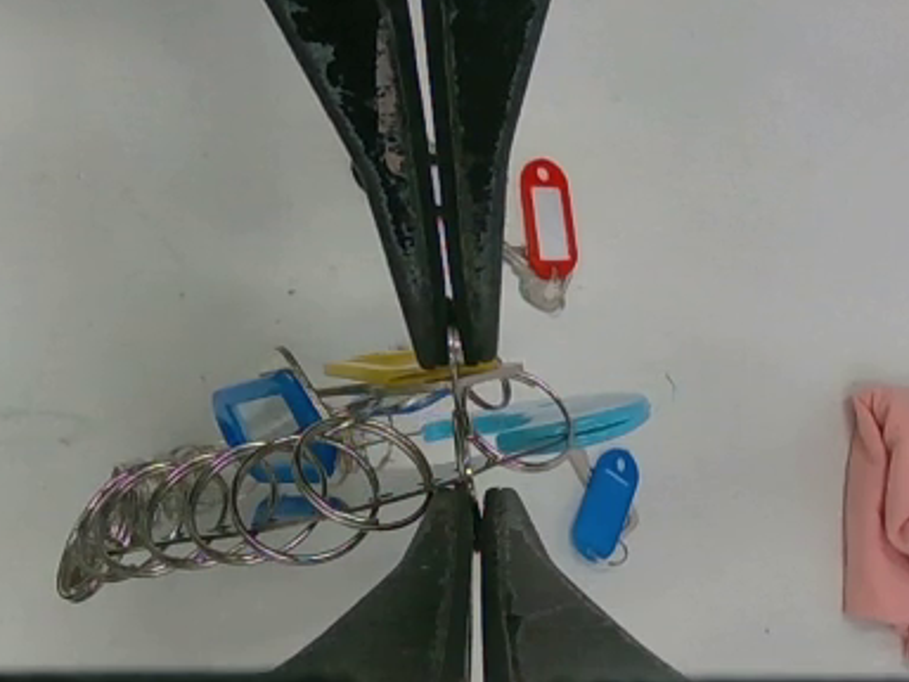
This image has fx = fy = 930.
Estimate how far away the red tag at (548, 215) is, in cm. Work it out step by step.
Actual size: about 4.9 cm
Endpoints: (543, 159), (555, 279)
Size in pixels = sqrt((555 - 543)^2 + (279 - 159)^2) = 121 px
Distance from the camera = focal length * actual size / size in pixels = 930 * 4.9 / 121 = 37.7 cm
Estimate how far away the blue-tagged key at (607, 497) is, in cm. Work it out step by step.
Actual size: about 4.7 cm
Endpoints: (587, 559), (623, 452)
Size in pixels = sqrt((623 - 587)^2 + (559 - 452)^2) = 113 px
Distance from the camera = focal length * actual size / size in pixels = 930 * 4.7 / 113 = 38.7 cm
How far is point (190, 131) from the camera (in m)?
0.30
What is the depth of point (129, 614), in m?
0.28
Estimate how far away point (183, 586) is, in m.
0.29
